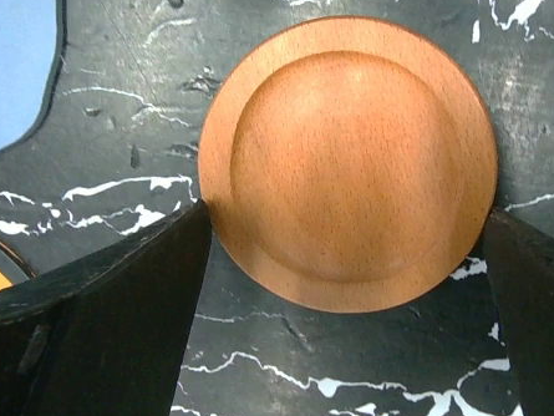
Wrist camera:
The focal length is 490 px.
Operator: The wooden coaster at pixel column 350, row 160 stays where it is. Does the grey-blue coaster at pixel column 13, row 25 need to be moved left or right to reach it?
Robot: right
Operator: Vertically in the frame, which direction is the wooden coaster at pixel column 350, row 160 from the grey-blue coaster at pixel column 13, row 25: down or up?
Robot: down
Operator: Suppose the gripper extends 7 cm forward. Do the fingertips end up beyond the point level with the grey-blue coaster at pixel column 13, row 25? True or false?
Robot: True
